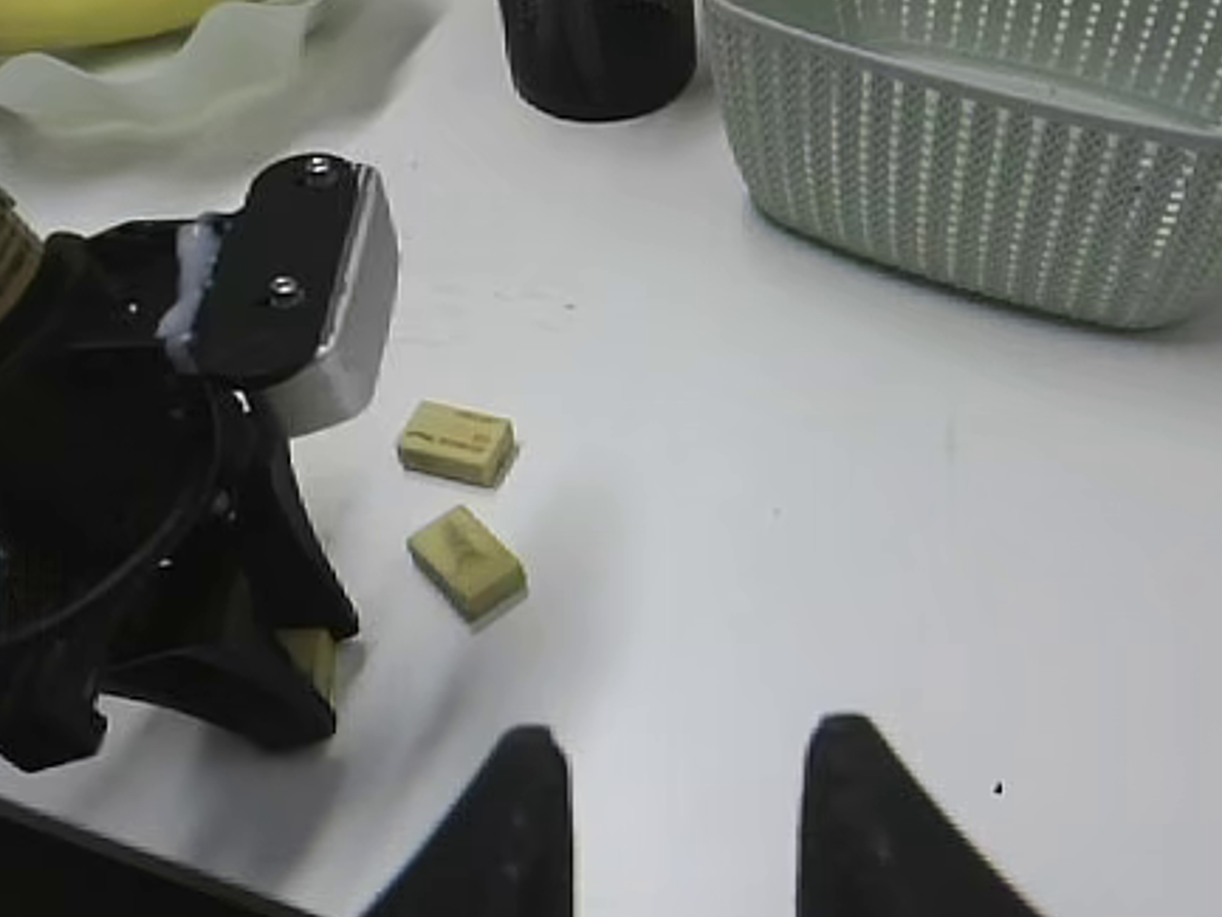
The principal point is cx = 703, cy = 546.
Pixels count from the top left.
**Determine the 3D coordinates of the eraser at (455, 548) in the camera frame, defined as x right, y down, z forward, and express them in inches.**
-2.9, 0.0, 16.0

